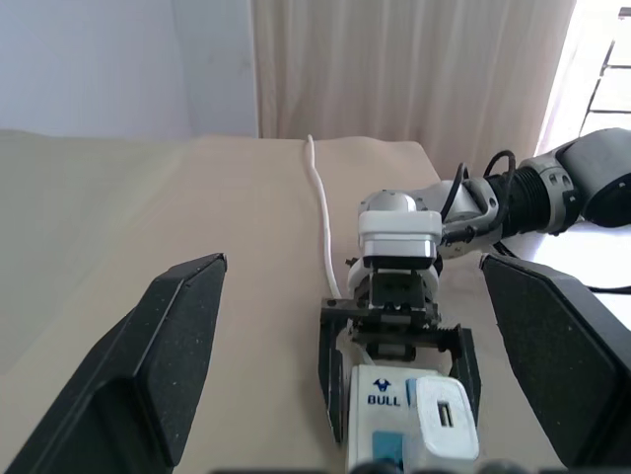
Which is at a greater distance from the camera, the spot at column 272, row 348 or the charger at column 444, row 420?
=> The spot at column 272, row 348.
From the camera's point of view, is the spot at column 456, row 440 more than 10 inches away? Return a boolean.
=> False
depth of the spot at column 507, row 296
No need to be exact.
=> 9 centimeters.
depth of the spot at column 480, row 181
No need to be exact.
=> 32 centimeters.
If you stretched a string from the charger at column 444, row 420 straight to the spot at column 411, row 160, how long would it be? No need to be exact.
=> 51 centimeters.
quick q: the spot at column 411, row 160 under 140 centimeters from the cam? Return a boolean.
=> True
